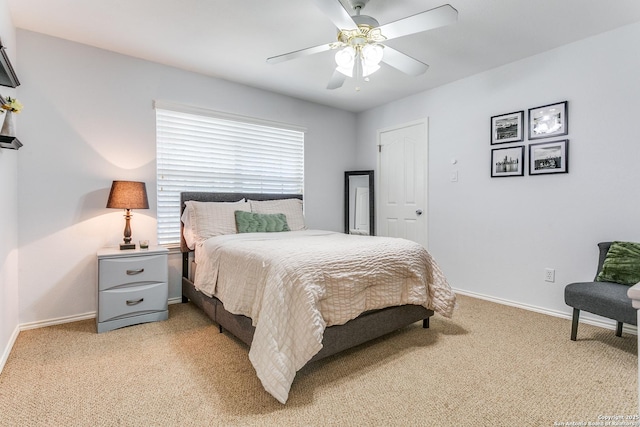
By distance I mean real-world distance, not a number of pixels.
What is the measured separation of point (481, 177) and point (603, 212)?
1.11 m

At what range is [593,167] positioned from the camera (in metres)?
2.76

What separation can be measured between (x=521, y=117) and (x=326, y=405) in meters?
3.18

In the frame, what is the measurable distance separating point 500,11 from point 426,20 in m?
0.97

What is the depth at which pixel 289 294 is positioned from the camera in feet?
5.95

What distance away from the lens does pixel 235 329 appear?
2264mm

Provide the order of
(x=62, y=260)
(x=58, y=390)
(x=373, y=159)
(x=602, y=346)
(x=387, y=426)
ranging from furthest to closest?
(x=373, y=159)
(x=62, y=260)
(x=602, y=346)
(x=58, y=390)
(x=387, y=426)

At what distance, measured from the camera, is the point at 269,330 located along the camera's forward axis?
1.73m

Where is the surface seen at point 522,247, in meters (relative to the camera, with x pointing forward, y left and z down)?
(3.23, -2.04, 0.34)

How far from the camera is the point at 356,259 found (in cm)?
214

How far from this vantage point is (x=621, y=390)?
176 cm

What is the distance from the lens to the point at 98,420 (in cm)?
152

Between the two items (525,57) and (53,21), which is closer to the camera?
(53,21)

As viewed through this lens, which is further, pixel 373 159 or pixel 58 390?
pixel 373 159

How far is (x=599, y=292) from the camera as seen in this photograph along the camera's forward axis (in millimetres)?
2223

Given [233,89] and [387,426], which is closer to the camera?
[387,426]

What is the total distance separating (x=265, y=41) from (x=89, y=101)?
1705 millimetres

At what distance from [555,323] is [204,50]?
399 centimetres

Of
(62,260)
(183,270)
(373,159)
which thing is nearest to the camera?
(62,260)

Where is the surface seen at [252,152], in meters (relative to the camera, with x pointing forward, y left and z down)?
(3.98, 0.84, -0.76)

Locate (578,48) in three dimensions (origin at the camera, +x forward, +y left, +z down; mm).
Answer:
(2818, -2278, -1454)

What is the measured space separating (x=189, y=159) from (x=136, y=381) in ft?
7.57

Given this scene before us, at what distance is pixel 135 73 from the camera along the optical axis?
3.15m
